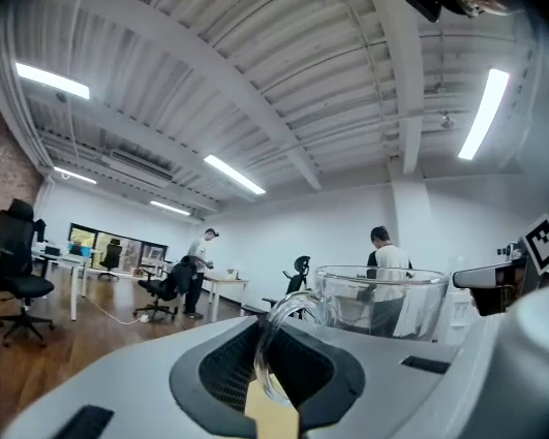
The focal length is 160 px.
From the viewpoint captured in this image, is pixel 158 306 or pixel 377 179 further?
pixel 377 179

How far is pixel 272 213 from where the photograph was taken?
11.989 feet

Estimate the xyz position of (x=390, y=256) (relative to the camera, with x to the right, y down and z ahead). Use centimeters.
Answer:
(104.2, 31.5, 121.1)

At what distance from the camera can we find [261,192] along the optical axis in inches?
109.93

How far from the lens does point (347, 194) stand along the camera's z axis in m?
2.783

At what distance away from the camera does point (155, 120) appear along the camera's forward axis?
1.837 metres

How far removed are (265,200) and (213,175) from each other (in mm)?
1356

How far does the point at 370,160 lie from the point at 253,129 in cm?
202.4

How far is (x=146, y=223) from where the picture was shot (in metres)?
4.196

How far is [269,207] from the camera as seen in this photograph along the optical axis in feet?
12.337

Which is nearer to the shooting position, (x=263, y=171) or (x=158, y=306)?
(x=158, y=306)

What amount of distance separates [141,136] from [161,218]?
3.506 m

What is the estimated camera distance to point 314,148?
243.1 centimetres

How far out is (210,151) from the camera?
2631 millimetres

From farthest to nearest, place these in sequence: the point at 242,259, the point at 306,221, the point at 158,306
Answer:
the point at 242,259, the point at 306,221, the point at 158,306

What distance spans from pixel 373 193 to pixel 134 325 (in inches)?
165.82

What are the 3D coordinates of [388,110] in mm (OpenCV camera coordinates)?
(1430, -1395, 1537)
